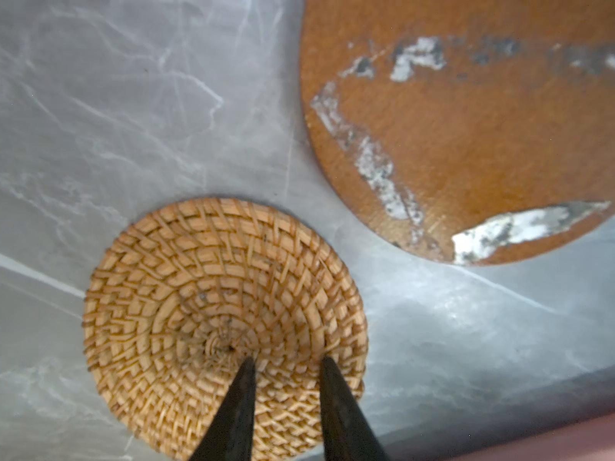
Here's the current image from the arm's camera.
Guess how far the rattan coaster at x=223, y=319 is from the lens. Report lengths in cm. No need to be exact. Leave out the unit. 9
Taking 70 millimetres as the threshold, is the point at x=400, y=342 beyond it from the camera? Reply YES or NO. YES
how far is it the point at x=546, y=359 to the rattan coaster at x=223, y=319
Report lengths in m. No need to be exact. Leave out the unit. 0.12
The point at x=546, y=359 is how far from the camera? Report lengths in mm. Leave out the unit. 107
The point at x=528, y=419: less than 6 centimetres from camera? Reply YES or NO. NO
